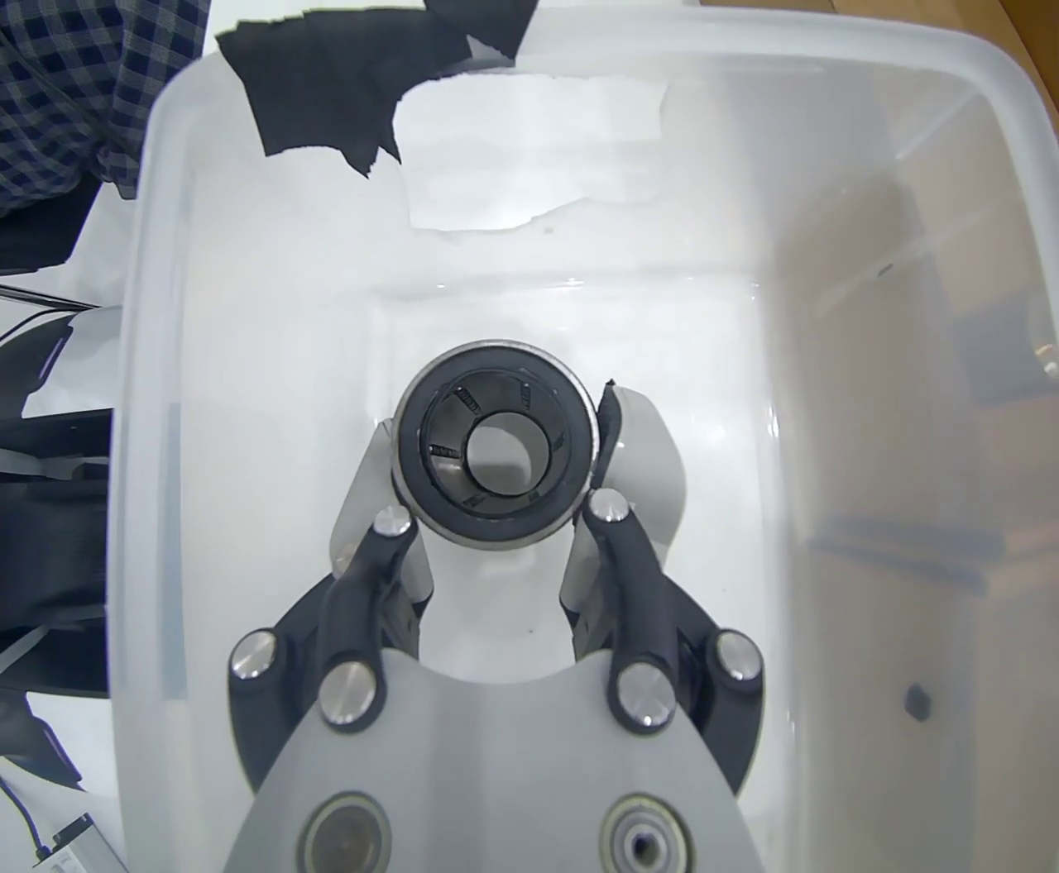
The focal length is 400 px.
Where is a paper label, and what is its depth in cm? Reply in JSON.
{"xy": [529, 158], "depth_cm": 10.8}
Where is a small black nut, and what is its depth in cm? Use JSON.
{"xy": [915, 699], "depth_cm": 10.2}
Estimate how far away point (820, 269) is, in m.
0.136
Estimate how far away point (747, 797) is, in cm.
14.4
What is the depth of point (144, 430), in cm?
7.7
